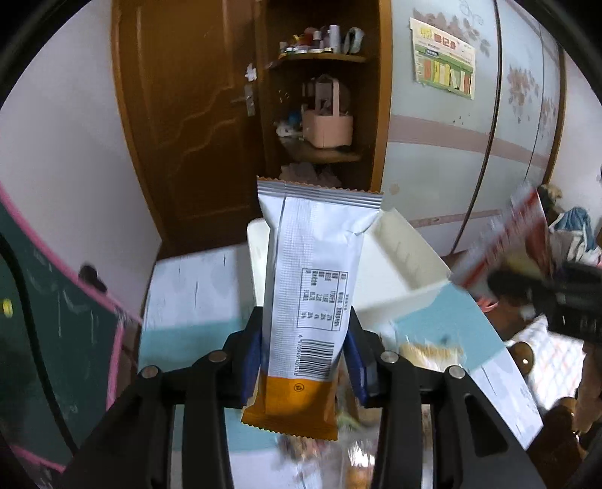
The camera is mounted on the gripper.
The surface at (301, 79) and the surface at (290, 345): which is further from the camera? The surface at (301, 79)
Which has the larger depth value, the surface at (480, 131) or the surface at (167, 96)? The surface at (167, 96)
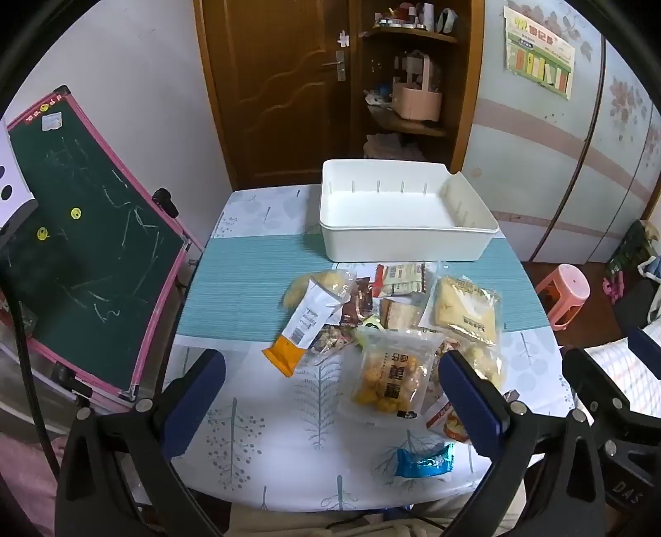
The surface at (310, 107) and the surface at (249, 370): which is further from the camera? The surface at (310, 107)
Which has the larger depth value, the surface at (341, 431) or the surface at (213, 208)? The surface at (213, 208)
